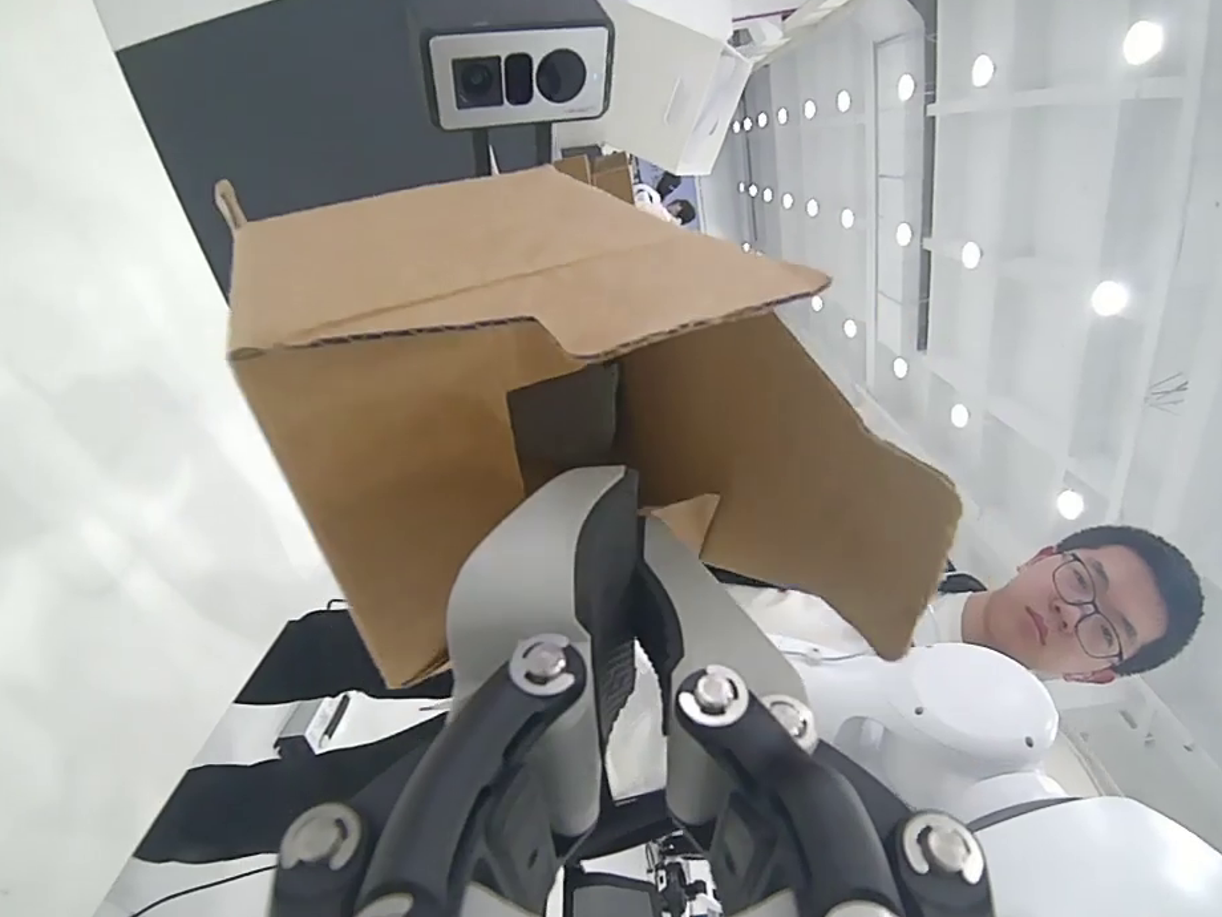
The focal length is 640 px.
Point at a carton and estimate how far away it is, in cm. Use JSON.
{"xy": [424, 416], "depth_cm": 11.7}
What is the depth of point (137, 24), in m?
1.318
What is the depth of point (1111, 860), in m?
0.299
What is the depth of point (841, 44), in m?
6.393
